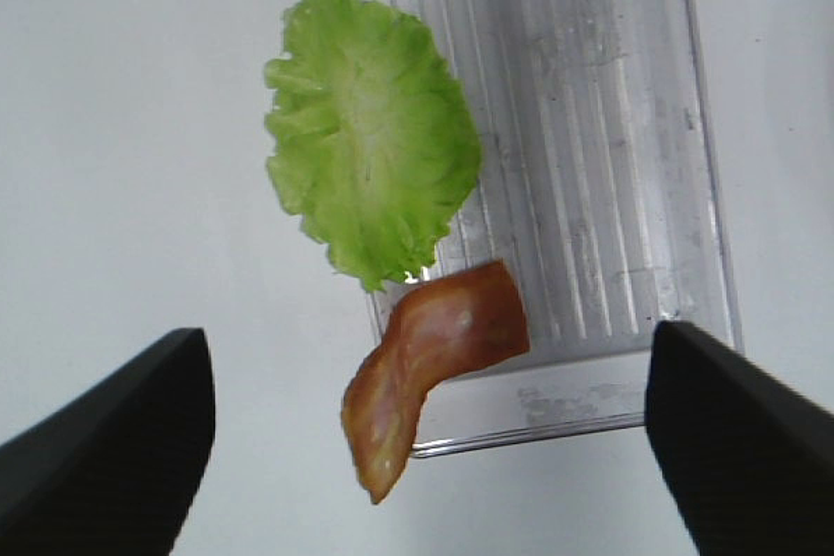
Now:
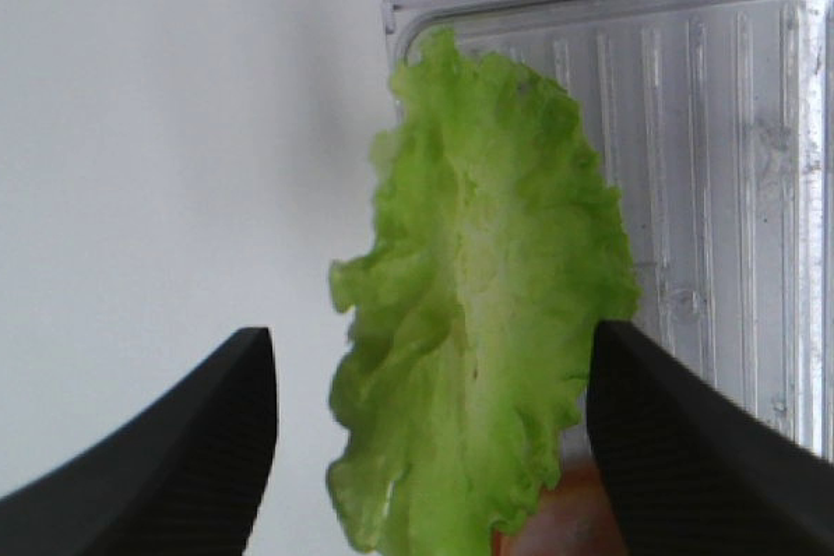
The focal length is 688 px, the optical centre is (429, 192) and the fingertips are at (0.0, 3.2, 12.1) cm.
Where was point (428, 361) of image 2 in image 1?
[328, 143]
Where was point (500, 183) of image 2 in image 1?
[383, 76]
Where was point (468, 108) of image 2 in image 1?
[355, 27]
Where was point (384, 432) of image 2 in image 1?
[299, 160]
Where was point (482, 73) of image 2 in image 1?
[366, 10]
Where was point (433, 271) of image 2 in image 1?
[330, 95]
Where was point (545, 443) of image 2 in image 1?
[423, 238]
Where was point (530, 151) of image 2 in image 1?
[402, 60]
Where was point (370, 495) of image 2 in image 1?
[293, 188]
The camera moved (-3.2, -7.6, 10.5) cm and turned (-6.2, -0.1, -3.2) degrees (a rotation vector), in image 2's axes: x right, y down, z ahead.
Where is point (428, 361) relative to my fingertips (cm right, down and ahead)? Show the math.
Match in image 1: (328, 143)
Lens distortion: small
With the camera's turn undone = (328, 143) rotated by (6.2, 0.1, 3.2) degrees = (333, 62)
Shift in y = 62 - 361 = -299 px
Pixels from centre = 62 - 192 = -130 px
Depth = (focal length * move down - pixels from centre * move ahead) / shift = (688 * (-7.6) - (-130) * 10.5) / (-299) = (-5228.8 - (-1365)) / (-299) = -3863.8 / (-299) = 12.9 cm
Right of the camera = (x - centre x) * depth / focal length = (428 - 429) * 12.9 / 688 = 0.0 cm
Down from the camera = (y - centre y) * depth / focal length = (361 - 192) * 12.9 / 688 = 3.2 cm
From the fingertips = (right, down, depth) - fingertips = (0.0, 3.2, 12.9) - (0.0, 3.2, 12.1) = (0.0, 0.0, 0.8) cm
Is that point where the fingertips would close? maybe
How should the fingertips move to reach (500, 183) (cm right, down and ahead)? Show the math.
Match in image 1: (383, 76)
Lens distortion: small
With the camera's turn undone = (383, 76) rotated by (6.2, 0.1, 3.2) degrees = (392, -5)
Shift in y = -5 - 183 = -188 px
Pixels from centre = -5 - 192 = -197 px
Depth = (focal length * move down - pixels from centre * move ahead) / shift = (688 * (-7.6) - (-197) * 10.5) / (-188) = (-5228.8 - (-2068.5)) / (-188) = -3160.3 / (-188) = 16.8 cm
Right of the camera = (x - centre x) * depth / focal length = (500 - 429) * 16.8 / 688 = 1.7 cm
Down from the camera = (y - centre y) * depth / focal length = (183 - 192) * 16.8 / 688 = -0.2 cm
From the fingertips = (right, down, depth) - fingertips = (1.7, -0.2, 16.8) - (0.0, 3.2, 12.1) = (1.7, -3.4, 4.7) cm
Is that point where the fingertips would close? no
